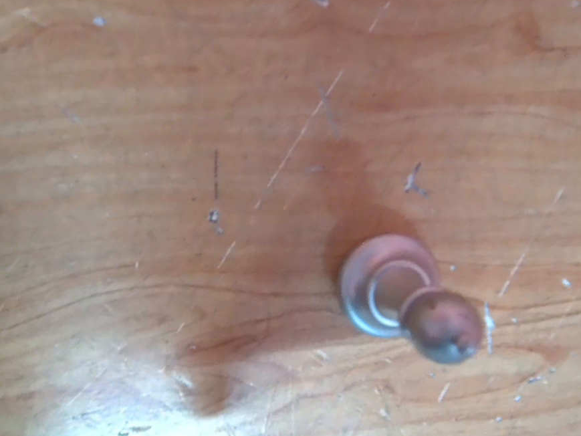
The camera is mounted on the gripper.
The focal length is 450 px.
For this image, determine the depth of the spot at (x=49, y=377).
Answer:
11.2 cm.
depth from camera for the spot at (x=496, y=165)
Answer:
About 12.8 cm from the camera.
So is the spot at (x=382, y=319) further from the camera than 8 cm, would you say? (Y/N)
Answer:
Y
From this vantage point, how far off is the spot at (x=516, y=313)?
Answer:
Approximately 13.5 cm.
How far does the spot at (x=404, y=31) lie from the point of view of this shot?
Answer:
Roughly 12.0 cm.
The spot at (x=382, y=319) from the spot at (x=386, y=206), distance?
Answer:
Just about 2.8 cm.
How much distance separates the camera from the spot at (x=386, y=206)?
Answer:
Estimated at 12.4 cm.
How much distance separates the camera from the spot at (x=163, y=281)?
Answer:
Depth: 11.6 cm.
